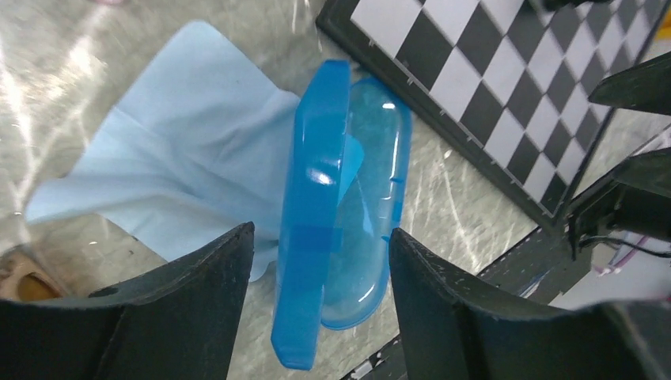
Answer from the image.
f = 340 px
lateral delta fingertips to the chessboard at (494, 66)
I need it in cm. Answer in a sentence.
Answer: The side-to-side move that centers the gripper on the chessboard at (494, 66) is 12.0 centimeters to the right.
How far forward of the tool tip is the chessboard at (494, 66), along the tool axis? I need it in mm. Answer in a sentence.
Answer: Measured along the approach axis, the fingertips are short of the chessboard at (494, 66) by 144 millimeters.
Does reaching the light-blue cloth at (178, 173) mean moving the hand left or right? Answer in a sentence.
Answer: Relative to my fingers, the light-blue cloth at (178, 173) is on my left.
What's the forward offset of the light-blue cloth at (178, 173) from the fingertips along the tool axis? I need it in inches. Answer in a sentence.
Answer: The axial distance from the jaws to the light-blue cloth at (178, 173) is 1.4 inches.
